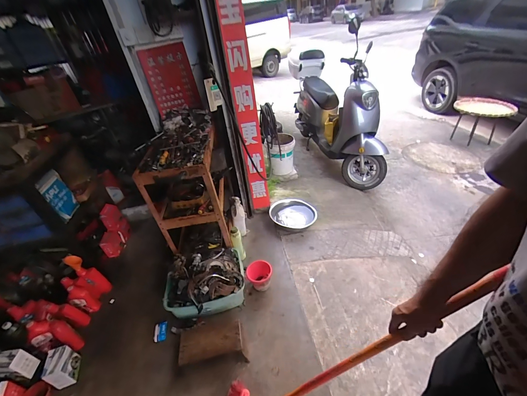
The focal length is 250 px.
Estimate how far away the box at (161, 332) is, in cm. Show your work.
Endpoints: (161, 321), (159, 342)
Physical size ≈ 11.3 cm
Size in the image = √((161 - 159)² + (342 - 321)²) = 21 px
Depth = focal length · physical size / size in the image = 250 · 11.3 / 21 = 134.5 cm
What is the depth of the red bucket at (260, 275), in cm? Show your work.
Endpoints: (259, 259), (259, 291)
Physical size ≈ 18.6 cm
Size in the image = 291 - 259 = 32 px
Depth = focal length · physical size / size in the image = 250 · 18.6 / 32 = 145.3 cm
